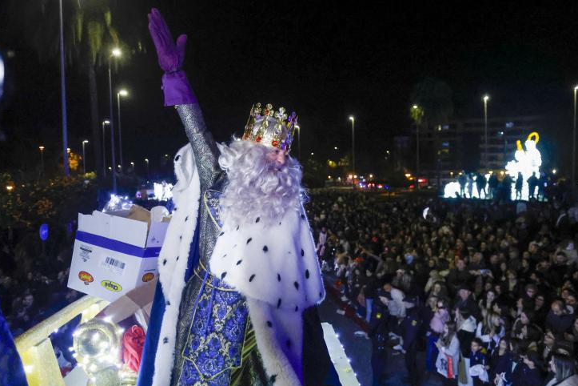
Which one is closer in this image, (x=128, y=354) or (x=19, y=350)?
(x=19, y=350)

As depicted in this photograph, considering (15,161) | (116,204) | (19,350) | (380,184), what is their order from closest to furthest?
(19,350) → (116,204) → (15,161) → (380,184)

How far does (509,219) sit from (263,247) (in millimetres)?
17184

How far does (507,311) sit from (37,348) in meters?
6.87

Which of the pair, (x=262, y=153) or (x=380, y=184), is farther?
(x=380, y=184)

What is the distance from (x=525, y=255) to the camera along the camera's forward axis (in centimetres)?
1043

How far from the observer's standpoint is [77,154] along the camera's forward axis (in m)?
69.5

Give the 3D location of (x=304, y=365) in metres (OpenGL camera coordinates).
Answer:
(0.08, -0.88, -2.66)

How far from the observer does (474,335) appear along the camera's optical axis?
7.84m

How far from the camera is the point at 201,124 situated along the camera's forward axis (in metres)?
3.08

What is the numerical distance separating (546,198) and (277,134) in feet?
71.4

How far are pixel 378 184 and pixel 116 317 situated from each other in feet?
205

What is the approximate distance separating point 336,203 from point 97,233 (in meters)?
21.7

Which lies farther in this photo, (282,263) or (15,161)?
(15,161)

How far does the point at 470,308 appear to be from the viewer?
8186mm

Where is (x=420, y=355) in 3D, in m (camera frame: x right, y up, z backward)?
(2.50, -3.07, -9.85)

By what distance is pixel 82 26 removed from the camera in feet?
73.9

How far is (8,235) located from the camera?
64.0 feet

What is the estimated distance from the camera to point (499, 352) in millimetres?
6756

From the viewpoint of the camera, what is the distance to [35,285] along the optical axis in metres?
10.8

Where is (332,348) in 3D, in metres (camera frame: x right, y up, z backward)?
(0.32, -1.15, -3.84)

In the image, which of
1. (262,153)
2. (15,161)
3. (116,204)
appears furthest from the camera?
(15,161)

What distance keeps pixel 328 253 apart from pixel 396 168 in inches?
2504
